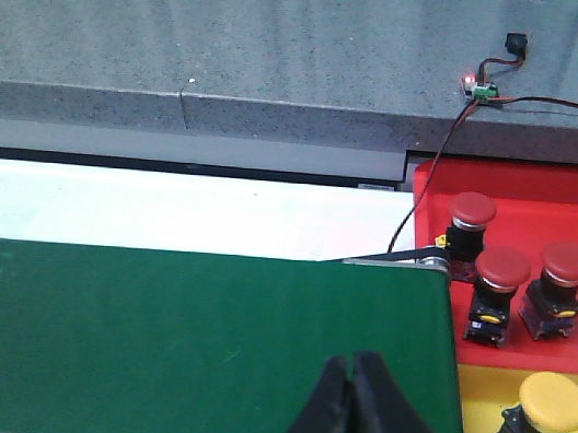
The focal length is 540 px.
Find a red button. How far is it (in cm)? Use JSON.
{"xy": [501, 267], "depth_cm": 38.2}
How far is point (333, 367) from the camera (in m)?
0.106
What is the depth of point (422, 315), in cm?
35.8
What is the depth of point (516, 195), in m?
0.561
